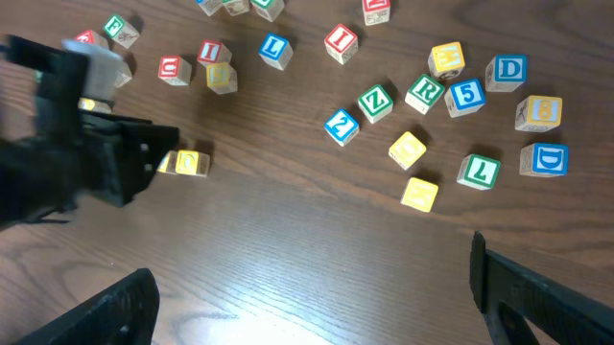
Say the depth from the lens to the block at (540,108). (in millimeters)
320 millimeters
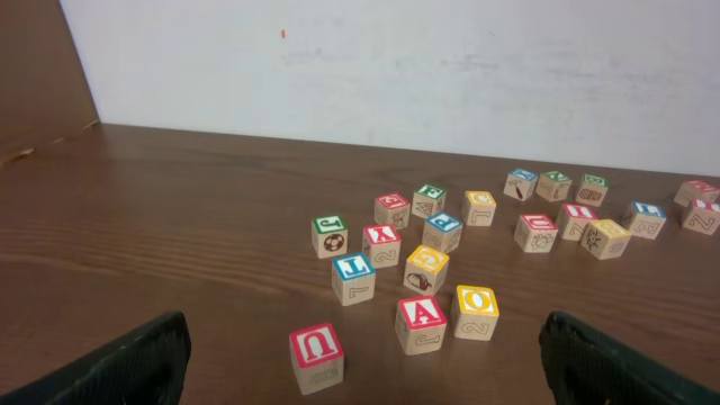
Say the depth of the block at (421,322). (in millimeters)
269 millimeters
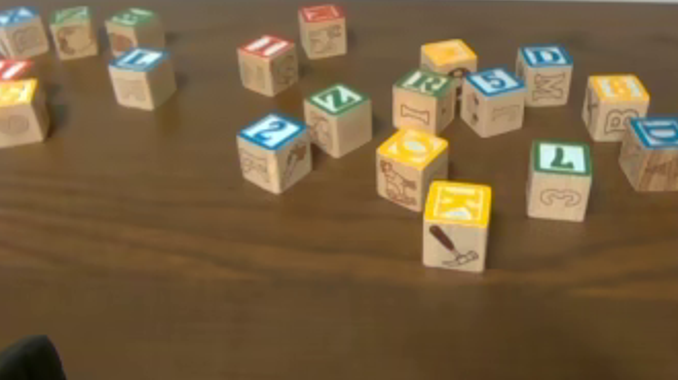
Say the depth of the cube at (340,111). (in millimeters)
389 millimeters
